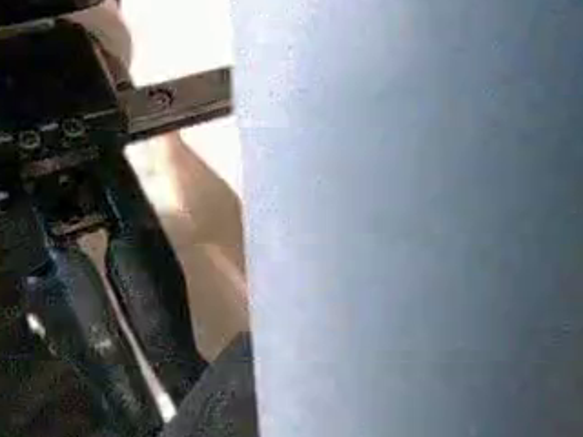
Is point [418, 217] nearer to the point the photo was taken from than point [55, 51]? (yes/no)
yes
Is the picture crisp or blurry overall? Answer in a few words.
Blurry and grainy
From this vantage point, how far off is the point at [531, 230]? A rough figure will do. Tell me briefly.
About 4 cm.
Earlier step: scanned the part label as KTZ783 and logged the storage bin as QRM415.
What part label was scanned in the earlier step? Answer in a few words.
Part label KTZ783
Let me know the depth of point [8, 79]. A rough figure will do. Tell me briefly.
Roughly 22 cm from the viewpoint.
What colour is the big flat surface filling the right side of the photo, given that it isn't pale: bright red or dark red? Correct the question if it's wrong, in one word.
Neither
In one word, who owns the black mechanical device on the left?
Unknown
